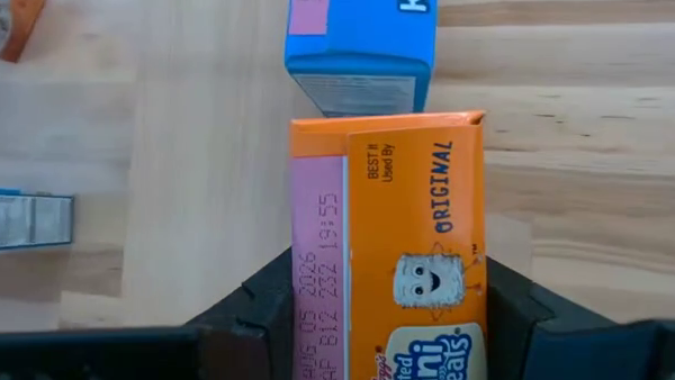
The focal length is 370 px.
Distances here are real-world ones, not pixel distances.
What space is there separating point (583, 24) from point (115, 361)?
310mm

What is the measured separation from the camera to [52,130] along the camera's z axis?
0.324 meters

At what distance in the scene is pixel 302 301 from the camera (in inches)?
3.11

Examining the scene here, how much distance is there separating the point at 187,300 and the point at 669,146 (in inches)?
12.99

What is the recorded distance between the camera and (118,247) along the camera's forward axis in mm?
304

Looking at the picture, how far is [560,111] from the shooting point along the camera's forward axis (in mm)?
244

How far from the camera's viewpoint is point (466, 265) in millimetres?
70

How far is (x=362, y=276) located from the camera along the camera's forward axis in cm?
7.1

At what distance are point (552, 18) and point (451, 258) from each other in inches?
10.05

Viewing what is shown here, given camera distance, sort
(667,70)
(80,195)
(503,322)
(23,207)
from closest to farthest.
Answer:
(503,322), (667,70), (23,207), (80,195)

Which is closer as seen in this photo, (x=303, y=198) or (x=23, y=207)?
(x=303, y=198)

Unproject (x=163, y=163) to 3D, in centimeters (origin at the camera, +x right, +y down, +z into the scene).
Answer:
(-11.8, -1.8, 25.0)

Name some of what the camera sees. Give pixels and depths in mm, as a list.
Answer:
- blue box [361,41]: 101 mm

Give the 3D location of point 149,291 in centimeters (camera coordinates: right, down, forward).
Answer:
(-12.7, 6.9, 24.7)

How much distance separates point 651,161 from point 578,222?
6.0 centimetres

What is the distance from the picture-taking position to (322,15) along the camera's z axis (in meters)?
0.103

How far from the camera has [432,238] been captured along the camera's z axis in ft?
0.228

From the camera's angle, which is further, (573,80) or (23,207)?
(23,207)
